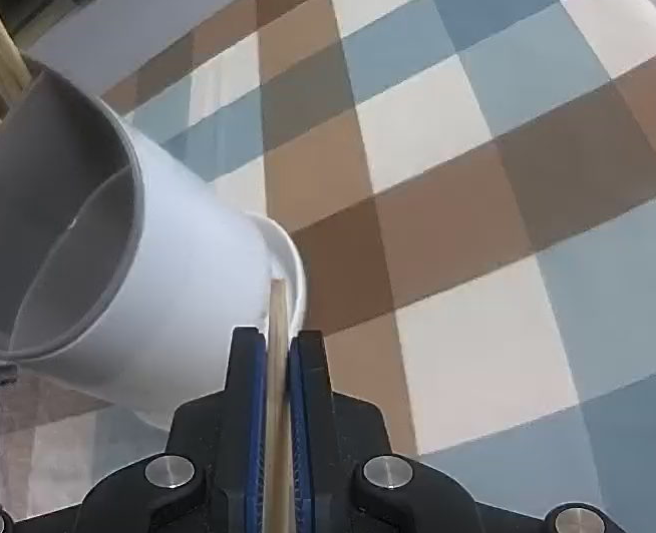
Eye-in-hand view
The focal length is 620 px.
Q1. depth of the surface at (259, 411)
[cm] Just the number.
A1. 9.5

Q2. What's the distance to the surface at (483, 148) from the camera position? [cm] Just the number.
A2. 27.0

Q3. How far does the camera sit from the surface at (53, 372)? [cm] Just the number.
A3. 21.0

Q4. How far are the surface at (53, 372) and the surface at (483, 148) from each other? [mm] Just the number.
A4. 203

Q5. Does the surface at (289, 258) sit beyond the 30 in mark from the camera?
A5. no

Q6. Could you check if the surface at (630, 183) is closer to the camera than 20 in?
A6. yes

